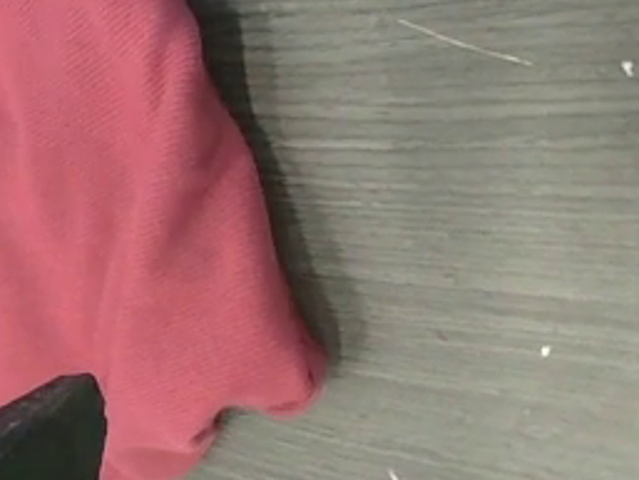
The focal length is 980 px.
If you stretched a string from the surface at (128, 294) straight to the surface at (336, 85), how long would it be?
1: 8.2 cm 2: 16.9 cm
1
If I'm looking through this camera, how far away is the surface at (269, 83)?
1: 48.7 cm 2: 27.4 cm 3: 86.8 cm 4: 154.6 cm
2
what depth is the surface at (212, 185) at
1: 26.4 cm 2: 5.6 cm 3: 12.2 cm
1
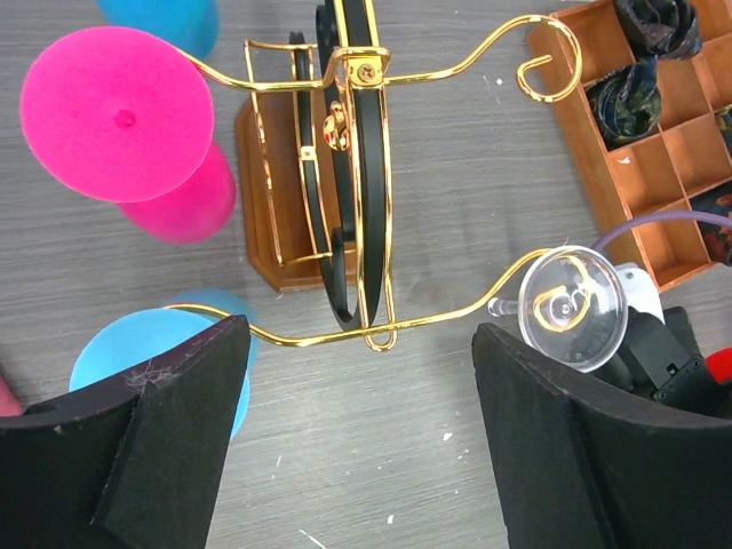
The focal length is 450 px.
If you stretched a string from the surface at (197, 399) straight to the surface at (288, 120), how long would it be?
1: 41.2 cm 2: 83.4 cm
1
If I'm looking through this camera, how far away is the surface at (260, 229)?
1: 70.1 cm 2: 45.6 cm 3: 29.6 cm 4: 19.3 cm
2
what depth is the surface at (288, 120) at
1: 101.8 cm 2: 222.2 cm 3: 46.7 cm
3
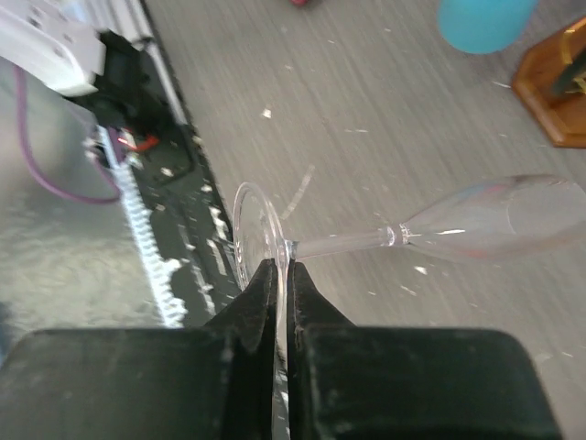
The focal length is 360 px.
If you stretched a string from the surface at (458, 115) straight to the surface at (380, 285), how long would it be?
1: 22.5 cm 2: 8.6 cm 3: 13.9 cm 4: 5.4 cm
1
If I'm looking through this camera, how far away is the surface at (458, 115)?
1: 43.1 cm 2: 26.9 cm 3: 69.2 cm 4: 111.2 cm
1
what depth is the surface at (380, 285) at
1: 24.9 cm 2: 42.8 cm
2
